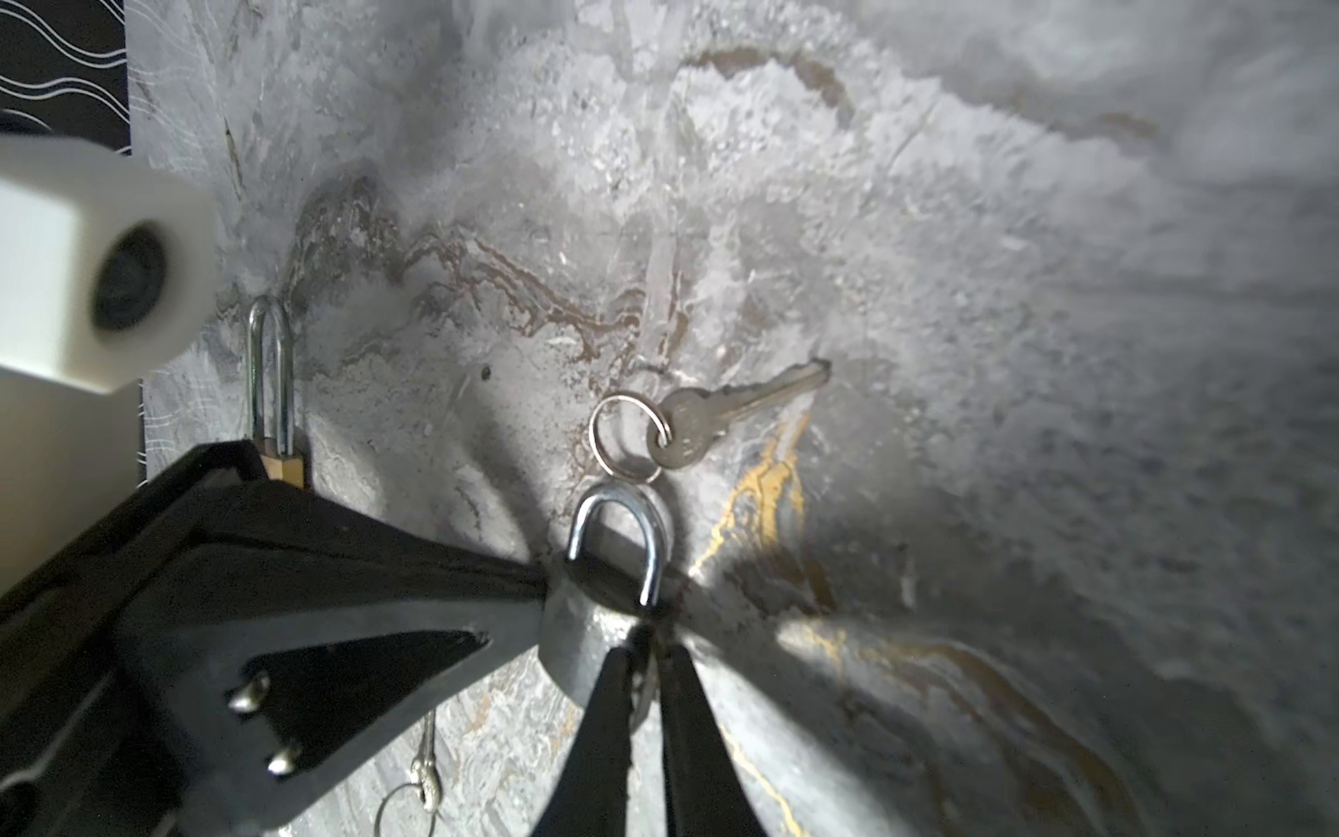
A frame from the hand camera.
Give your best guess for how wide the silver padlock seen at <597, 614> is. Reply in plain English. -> The estimated width of the silver padlock seen at <597, 614> is 2.6 centimeters.
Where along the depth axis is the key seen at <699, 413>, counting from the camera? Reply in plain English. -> Along the camera's viewing axis, the key seen at <699, 413> is 10.1 centimeters out.
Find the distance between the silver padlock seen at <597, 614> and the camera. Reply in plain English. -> From where the picture was taken, the silver padlock seen at <597, 614> is about 10.7 centimeters away.
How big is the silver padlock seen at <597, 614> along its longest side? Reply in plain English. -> Along its longest axis, the silver padlock seen at <597, 614> measures 5.1 centimeters.
